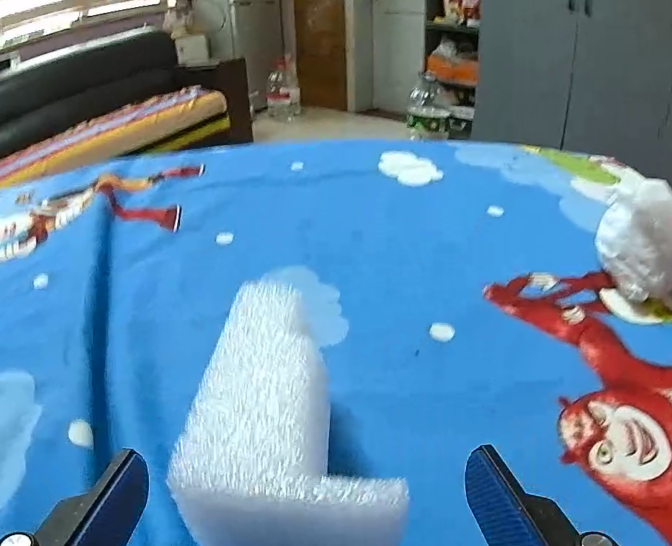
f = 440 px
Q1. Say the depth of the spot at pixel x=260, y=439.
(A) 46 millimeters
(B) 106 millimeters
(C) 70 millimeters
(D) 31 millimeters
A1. B

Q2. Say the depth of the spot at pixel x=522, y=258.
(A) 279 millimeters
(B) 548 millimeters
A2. A

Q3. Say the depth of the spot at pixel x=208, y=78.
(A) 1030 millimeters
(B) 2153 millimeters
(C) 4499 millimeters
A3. B

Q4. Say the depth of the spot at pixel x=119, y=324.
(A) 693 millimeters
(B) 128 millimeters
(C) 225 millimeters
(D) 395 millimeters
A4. C

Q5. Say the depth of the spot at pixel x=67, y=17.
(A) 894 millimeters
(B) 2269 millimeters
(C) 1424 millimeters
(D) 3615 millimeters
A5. B

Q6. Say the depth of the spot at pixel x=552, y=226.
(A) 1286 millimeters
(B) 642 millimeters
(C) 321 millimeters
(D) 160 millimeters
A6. C

